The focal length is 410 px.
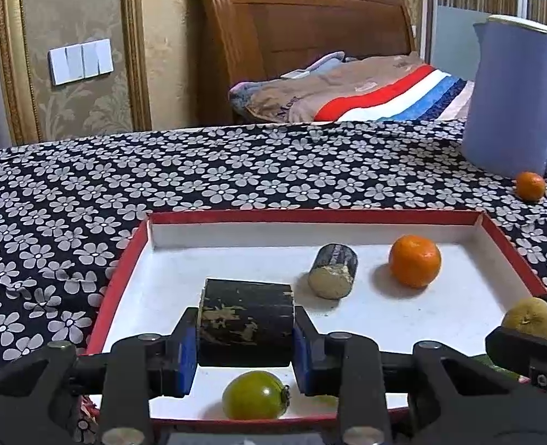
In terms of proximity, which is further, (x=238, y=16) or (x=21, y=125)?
(x=238, y=16)

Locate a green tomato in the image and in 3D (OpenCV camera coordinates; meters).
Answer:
[255,395], at (-0.008, 0.091, 0.202)

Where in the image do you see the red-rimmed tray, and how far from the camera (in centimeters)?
(464,284), 32.6 centimeters

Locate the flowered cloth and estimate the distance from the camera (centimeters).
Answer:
[29,238], 36.8 centimeters

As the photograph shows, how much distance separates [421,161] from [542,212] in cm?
19.5

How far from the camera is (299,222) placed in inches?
14.05

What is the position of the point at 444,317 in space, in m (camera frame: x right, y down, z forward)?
(0.133, 0.073, 0.292)

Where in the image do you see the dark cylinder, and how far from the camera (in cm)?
(247, 329), 13.3 cm

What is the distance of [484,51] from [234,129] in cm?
41.9

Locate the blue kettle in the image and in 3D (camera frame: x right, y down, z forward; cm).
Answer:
(517, 101), at (35.5, -17.1, 49.9)

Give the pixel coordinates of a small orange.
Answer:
(529, 186)

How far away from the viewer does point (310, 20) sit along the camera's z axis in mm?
1546

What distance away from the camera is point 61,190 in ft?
1.522

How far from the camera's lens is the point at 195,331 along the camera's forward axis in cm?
12.9

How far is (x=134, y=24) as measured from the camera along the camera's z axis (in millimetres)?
968

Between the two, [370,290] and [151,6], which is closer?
[370,290]

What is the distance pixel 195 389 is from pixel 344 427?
192 millimetres

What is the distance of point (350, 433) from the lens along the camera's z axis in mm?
62

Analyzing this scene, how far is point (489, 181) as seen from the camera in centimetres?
51.8

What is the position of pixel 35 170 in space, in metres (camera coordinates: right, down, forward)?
(-0.337, -0.075, 0.510)

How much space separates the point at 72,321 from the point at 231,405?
14.5cm

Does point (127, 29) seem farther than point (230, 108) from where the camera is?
No

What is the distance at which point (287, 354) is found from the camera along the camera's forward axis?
0.133 meters
